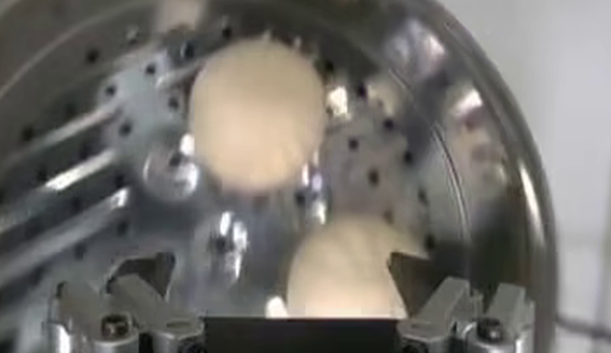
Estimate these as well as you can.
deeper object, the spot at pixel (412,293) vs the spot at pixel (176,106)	the spot at pixel (176,106)
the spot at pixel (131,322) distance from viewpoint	0.149 metres
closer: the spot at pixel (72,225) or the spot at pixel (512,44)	the spot at pixel (72,225)
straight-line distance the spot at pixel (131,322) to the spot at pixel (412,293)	0.094 metres
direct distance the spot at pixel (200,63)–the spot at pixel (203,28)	0.021 metres
